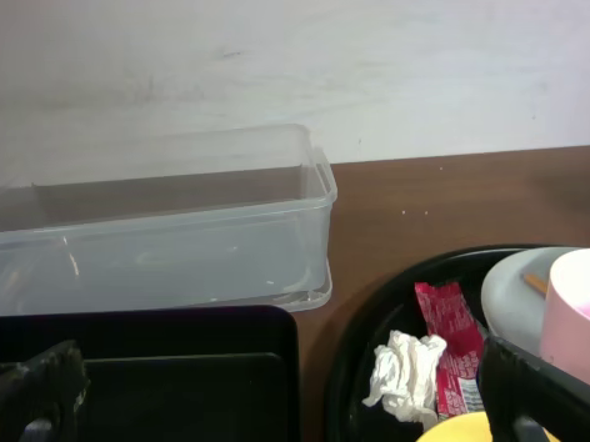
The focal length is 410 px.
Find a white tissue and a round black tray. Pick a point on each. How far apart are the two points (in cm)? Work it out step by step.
White tissue: at (406, 360), depth: about 27.5 cm
Round black tray: at (356, 422), depth: about 25.8 cm
Gap in the image plane: about 5.0 cm
Depth gap = 27.5 - 25.8 = 1.7 cm
Distance = sqrt(gap in the image plane^2 + depth gap^2) = sqrt(5.0^2 + 1.7^2) = 5.3 cm
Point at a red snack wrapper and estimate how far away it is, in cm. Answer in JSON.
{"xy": [443, 306], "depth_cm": 32.9}
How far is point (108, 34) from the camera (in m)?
0.539
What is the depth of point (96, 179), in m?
0.515
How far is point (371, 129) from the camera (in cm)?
61.7
